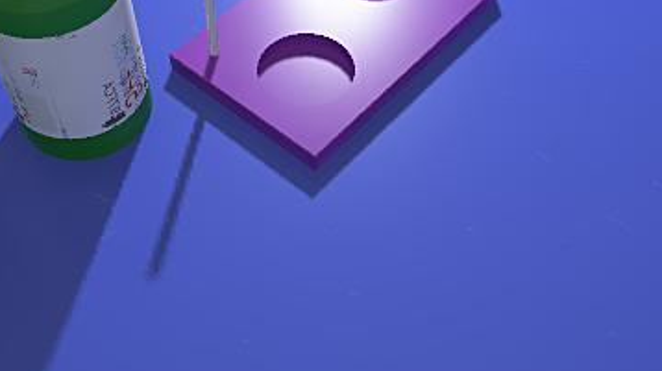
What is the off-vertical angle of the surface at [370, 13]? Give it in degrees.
90
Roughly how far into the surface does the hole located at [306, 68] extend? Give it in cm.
0.7
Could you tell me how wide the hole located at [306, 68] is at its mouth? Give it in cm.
4.2
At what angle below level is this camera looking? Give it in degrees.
56
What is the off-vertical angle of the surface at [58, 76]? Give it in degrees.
0
